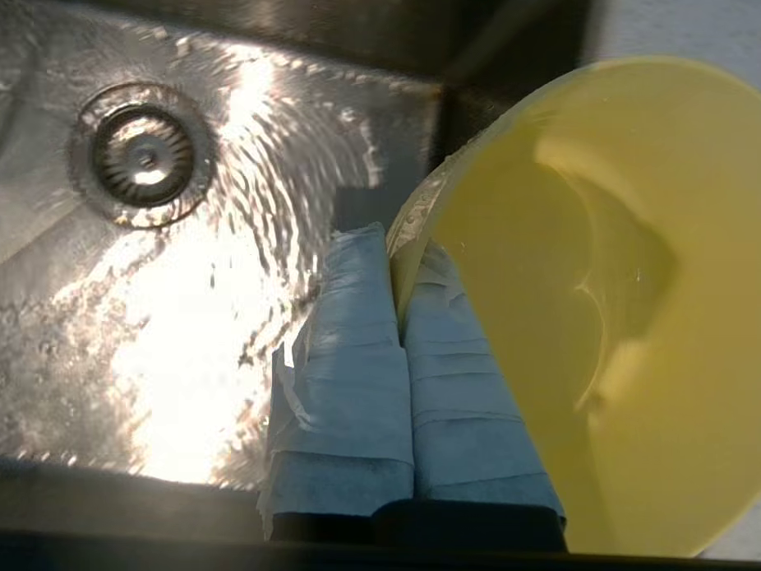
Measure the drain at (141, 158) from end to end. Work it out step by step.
True span ≈ 12.1 cm
Endpoints: (141, 84), (141, 226)
Span in pixels = 226 - 84 = 142 px
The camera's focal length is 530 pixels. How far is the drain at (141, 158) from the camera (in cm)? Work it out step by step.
Distance = focal length · true span / span in pixels = 530 · 12.1 / 142 = 45.2 cm
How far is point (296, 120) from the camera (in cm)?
46.3
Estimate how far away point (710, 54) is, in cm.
25.3
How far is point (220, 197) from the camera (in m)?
0.460
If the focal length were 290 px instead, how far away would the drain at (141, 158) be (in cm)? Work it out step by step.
Distance = focal length · true span / span in pixels = 290 · 12.1 / 142 = 24.7 cm
